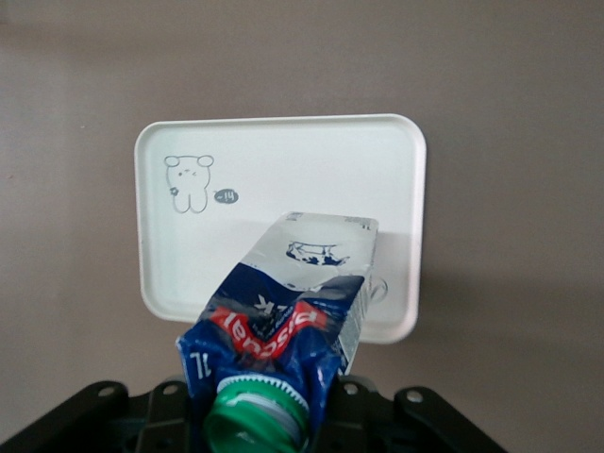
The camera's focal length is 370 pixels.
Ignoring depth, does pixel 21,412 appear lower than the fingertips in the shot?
Yes.
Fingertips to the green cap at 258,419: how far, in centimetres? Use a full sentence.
The gap between the jaw tips and the green cap at 258,419 is about 6.0 cm.
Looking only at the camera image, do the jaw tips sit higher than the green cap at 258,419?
Yes.
